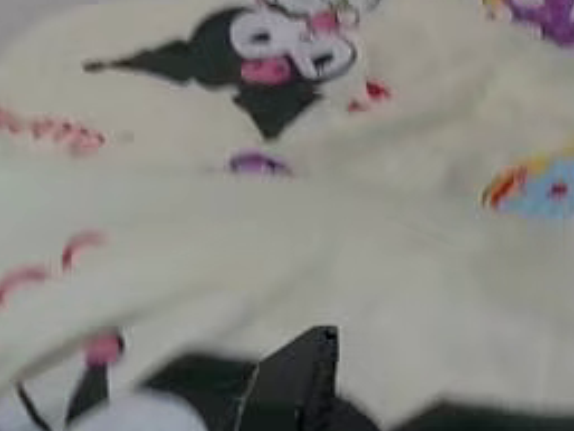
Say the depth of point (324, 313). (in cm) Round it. The depth is 28 cm.
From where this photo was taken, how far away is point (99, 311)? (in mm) Maybe 315 mm.
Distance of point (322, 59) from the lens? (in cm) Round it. That's 73 cm.
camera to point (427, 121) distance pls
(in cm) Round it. Point (427, 121) sits about 64 cm away.
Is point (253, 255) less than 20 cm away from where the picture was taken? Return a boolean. false
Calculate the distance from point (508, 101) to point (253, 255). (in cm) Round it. Best guess: 39 cm.
